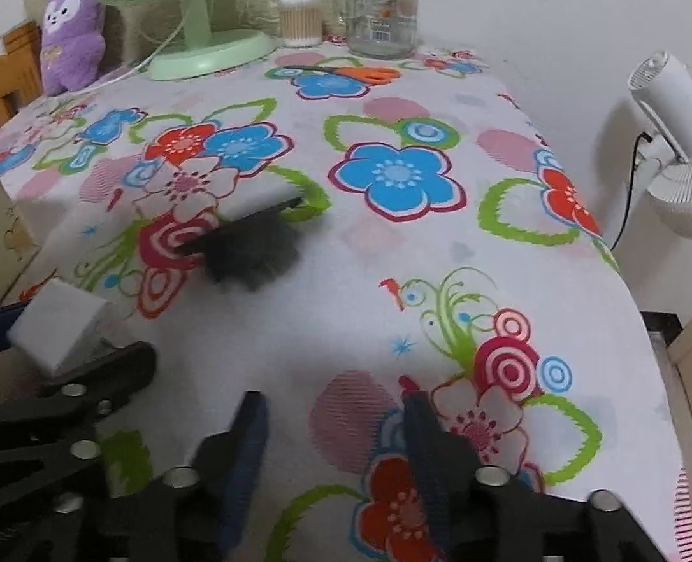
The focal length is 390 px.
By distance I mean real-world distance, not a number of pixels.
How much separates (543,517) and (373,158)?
0.224 m

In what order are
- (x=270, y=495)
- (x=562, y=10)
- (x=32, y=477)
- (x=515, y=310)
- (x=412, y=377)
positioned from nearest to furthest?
1. (x=32, y=477)
2. (x=270, y=495)
3. (x=412, y=377)
4. (x=515, y=310)
5. (x=562, y=10)

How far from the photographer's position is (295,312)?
163 millimetres

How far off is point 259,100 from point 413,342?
272 millimetres

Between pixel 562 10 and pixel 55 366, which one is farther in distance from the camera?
pixel 562 10

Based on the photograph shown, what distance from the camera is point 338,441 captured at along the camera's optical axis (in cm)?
12.5

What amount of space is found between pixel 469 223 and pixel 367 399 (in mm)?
115

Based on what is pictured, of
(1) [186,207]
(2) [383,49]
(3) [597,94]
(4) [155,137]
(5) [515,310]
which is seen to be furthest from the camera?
(3) [597,94]

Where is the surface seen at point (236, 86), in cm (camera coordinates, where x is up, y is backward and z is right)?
(20.0, -35.5, -10.9)

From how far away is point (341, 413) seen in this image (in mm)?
132

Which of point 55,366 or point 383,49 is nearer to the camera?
point 55,366

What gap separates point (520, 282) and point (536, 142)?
0.556 feet

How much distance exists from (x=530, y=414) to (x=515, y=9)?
1.948 feet

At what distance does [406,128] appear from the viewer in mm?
276

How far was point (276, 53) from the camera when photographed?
1.455ft

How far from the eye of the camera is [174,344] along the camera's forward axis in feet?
0.497

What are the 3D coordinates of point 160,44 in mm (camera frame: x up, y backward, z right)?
(397, -510, -300)

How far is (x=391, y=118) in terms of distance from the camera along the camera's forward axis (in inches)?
11.40

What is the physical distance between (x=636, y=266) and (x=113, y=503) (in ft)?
3.670

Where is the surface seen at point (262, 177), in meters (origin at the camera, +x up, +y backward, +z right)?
(0.064, -0.232, -0.051)

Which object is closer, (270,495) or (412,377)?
(270,495)

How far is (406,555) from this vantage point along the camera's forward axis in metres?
0.098

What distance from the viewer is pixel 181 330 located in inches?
6.15
